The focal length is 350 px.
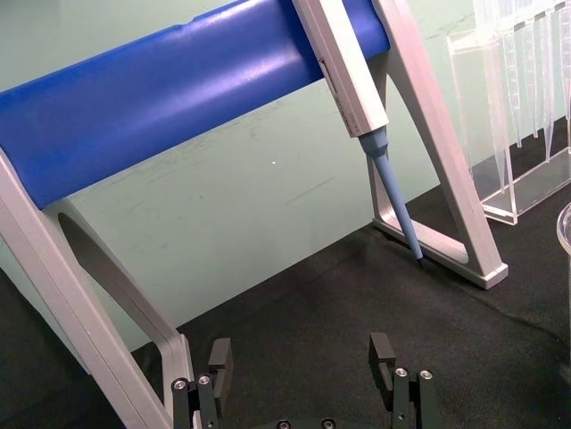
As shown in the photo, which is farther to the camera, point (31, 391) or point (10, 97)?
point (31, 391)

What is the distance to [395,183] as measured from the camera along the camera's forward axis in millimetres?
251

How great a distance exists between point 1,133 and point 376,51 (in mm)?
249

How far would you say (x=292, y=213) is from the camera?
75.2cm

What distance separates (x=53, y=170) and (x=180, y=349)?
22.6 centimetres

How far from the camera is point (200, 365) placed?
34.9 centimetres

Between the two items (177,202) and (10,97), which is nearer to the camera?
(10,97)

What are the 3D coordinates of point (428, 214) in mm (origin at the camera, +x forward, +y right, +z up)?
(398, 161, -7)

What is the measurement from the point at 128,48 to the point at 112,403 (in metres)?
0.227

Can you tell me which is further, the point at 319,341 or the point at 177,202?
the point at 177,202

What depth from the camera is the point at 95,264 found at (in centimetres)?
28.6

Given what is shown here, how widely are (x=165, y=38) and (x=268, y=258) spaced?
0.584 meters

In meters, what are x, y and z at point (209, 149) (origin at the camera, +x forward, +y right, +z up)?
(0.652, -0.144, 0.110)

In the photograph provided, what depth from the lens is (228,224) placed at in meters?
0.711

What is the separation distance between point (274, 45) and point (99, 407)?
1.240 feet

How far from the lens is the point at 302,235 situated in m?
0.780

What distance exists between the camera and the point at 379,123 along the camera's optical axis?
23.2 centimetres

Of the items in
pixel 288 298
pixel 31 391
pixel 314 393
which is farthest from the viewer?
pixel 31 391

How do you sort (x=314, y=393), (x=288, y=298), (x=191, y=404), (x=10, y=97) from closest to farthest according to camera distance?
1. (x=191, y=404)
2. (x=10, y=97)
3. (x=314, y=393)
4. (x=288, y=298)

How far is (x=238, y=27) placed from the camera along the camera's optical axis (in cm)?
23.6

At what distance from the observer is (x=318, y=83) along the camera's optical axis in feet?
2.256

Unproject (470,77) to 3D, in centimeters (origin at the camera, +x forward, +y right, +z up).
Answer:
(31.8, 16.7, 12.0)

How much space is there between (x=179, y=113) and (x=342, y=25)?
0.388ft
